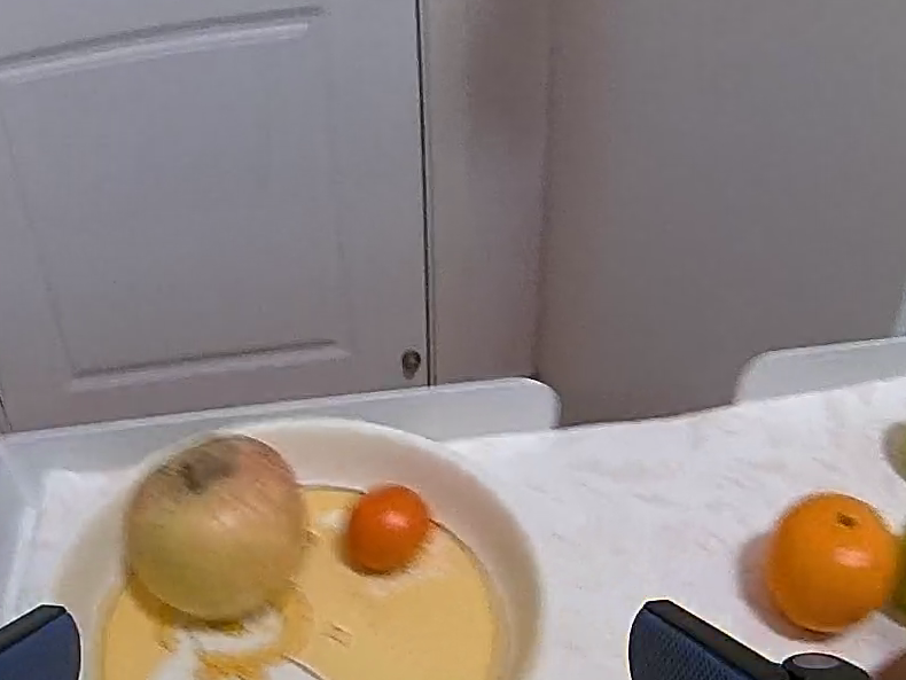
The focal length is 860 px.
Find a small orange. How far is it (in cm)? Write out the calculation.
Position in the image: (387, 526)
Endpoints: (350, 566), (420, 496)
Size in pixels = √((420 − 350)² + (566 − 496)²) = 99 px
Physical size ≈ 4.0 cm
Distance from the camera = focal length × physical size / size in pixels = 860 × 4.0 / 99 = 34.7 cm
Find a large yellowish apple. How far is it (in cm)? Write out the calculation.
Position in the image: (218, 526)
Endpoints: (216, 436), (216, 624)
Size in pixels = 624 − 436 = 188 px
Physical size ≈ 7.3 cm
Distance from the camera = focal length × physical size / size in pixels = 860 × 7.3 / 188 = 33.4 cm
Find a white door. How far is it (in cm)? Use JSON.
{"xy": [161, 25], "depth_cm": 105.4}
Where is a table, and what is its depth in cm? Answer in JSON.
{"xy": [596, 530], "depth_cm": 37.2}
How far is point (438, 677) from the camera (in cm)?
31.6
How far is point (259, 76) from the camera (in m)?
1.118
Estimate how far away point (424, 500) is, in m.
0.354
